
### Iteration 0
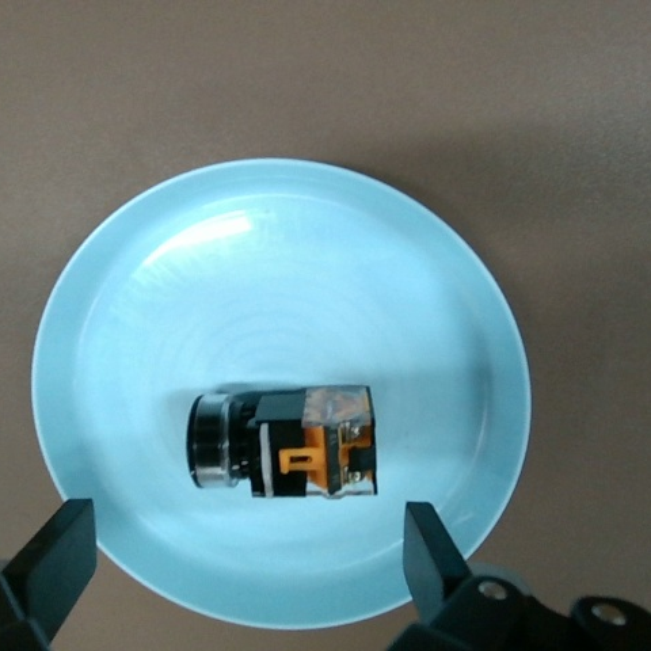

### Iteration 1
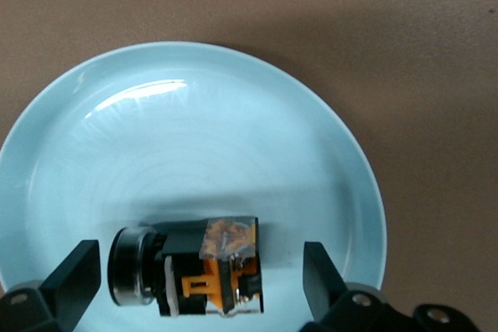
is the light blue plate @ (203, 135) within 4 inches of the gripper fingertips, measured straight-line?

yep

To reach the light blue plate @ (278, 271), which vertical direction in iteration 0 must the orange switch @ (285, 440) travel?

up

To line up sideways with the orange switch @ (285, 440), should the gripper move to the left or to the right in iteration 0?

right

